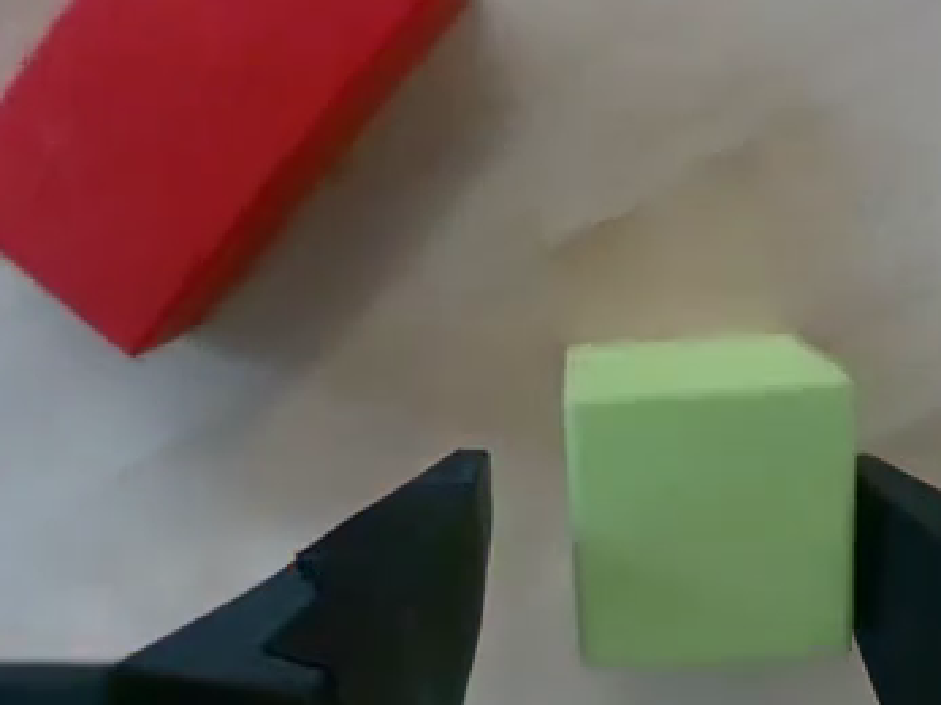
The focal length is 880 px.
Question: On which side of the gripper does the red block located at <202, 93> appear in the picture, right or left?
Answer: Left.

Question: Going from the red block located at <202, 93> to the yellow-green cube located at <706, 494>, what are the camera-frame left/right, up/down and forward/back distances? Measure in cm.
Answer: Right: 5.2 centimetres, down: 4.1 centimetres, back: 0.1 centimetres.

